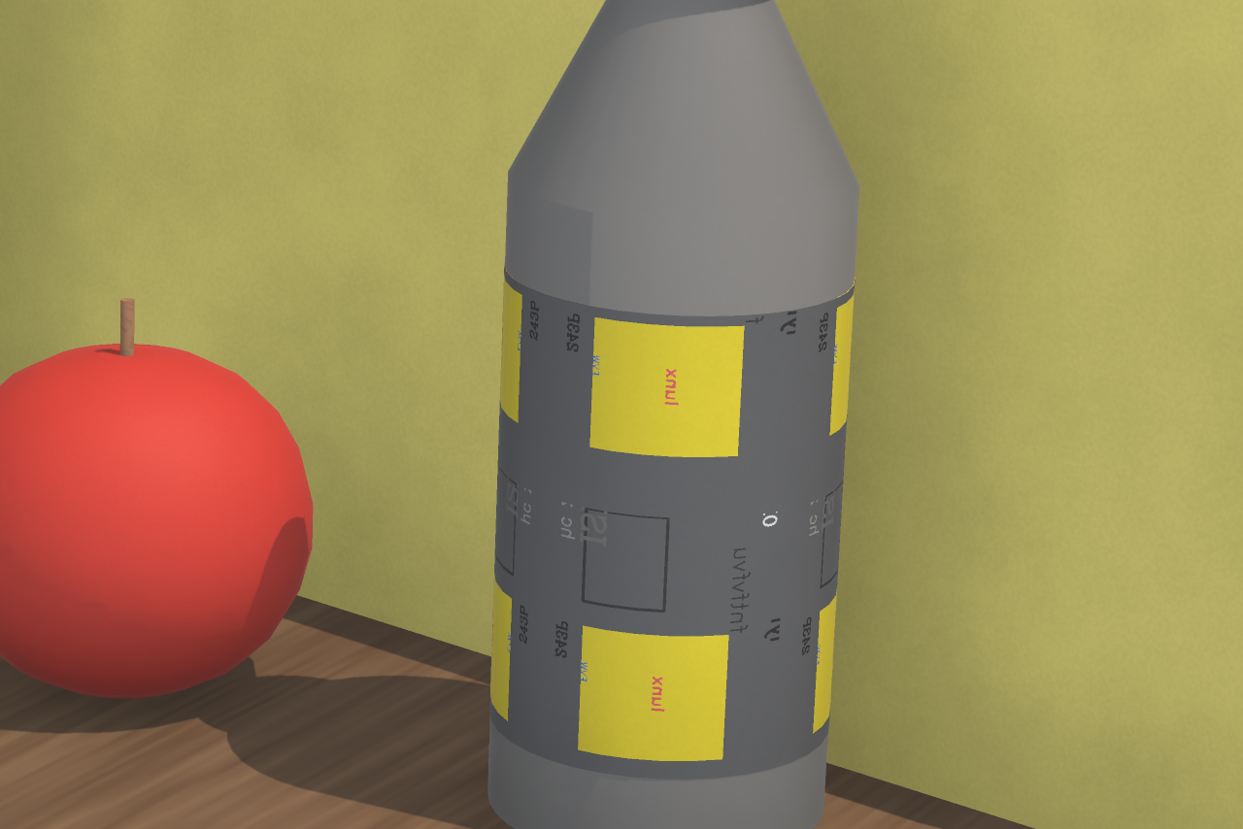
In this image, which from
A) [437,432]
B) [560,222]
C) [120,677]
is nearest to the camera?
[560,222]

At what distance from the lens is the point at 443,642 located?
0.78 meters

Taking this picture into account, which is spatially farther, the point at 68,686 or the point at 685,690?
the point at 68,686

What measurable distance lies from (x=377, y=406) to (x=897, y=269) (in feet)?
0.42

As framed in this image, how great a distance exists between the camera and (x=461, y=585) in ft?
2.54

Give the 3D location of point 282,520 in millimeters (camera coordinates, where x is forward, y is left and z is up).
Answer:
(726, 60, -19)

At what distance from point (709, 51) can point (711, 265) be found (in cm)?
3.4

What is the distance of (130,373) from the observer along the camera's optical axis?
725 millimetres

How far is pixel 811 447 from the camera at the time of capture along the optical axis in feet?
2.19

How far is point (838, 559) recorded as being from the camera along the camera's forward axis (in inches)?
27.24

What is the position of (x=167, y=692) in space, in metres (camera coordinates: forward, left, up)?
(0.736, 0.082, -0.050)

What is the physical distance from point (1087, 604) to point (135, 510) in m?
0.17

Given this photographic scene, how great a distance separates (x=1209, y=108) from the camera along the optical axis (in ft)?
2.13

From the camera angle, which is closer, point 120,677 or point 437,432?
point 120,677

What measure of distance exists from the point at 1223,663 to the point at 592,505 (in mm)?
106

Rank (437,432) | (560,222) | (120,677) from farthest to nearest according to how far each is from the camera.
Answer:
(437,432) → (120,677) → (560,222)

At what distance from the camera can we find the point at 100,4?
31.63 inches

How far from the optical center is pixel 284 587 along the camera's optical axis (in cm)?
73.1

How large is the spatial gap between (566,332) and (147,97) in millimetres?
171

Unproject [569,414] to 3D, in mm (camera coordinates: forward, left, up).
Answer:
(662, 8, 0)

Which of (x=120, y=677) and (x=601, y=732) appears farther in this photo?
(x=120, y=677)

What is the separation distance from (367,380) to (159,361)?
5.8 centimetres

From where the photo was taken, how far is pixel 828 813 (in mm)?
702
